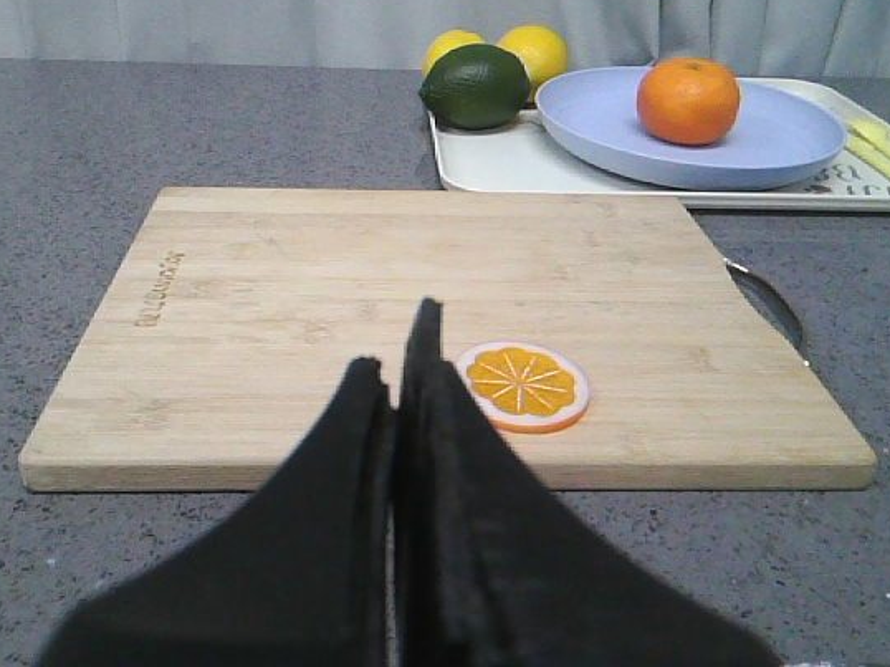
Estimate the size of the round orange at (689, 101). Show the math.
Physical span: about 6.6 cm
Edges: (689, 58), (689, 144)
Span in pixels = 144 - 58 = 86 px
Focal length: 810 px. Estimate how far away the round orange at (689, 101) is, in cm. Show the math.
Depth = focal length * physical span / span in pixels = 810 * 6.6 / 86 = 62.2 cm
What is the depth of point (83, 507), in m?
0.305
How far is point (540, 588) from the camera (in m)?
0.065
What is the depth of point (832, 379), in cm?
38.9
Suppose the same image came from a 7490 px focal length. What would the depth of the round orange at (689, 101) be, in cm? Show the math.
Depth = focal length * physical span / span in pixels = 7490 * 6.6 / 86 = 574.8 cm
